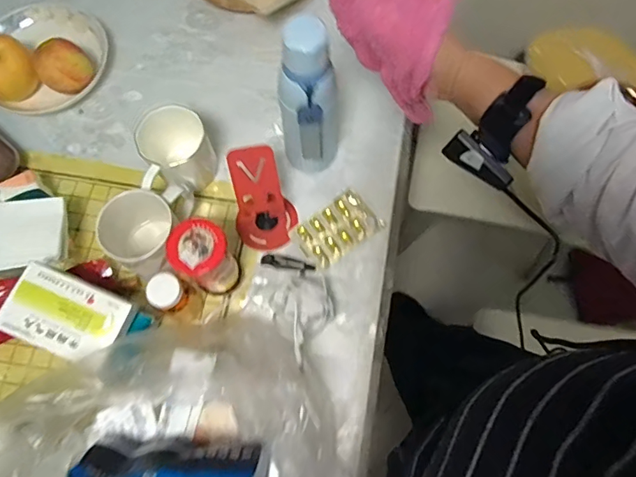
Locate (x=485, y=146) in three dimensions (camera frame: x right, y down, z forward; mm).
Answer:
(162, -88, 457)

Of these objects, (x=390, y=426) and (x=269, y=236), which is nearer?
(x=269, y=236)

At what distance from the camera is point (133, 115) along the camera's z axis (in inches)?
29.97

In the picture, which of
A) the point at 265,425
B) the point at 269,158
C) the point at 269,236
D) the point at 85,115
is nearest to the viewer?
the point at 265,425

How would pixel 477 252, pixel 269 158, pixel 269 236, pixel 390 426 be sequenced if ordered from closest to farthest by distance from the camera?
pixel 269 158 < pixel 269 236 < pixel 390 426 < pixel 477 252

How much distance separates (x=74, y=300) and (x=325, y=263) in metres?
0.312

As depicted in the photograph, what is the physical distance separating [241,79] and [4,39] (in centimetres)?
33.4

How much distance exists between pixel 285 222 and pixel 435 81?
32.1 centimetres

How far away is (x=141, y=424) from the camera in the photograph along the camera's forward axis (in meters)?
0.518

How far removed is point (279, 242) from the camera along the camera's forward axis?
0.696 m

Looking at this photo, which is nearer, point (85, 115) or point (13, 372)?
point (13, 372)

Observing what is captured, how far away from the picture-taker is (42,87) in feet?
2.388

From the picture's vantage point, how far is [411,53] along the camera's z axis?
1.417 feet

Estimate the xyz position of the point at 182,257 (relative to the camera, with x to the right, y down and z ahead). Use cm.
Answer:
(-14.7, 2.1, 53.3)

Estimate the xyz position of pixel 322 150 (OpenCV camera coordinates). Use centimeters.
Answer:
(0.7, -11.7, 63.9)

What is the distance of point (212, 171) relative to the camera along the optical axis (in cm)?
70.9

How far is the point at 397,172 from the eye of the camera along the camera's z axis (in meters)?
0.733

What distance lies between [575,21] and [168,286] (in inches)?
52.13

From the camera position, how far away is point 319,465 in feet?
1.528

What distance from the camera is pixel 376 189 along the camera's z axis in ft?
2.367

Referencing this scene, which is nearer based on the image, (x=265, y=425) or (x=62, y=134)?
(x=265, y=425)

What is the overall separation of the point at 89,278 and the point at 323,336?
31.5 cm

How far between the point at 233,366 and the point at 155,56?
524 millimetres
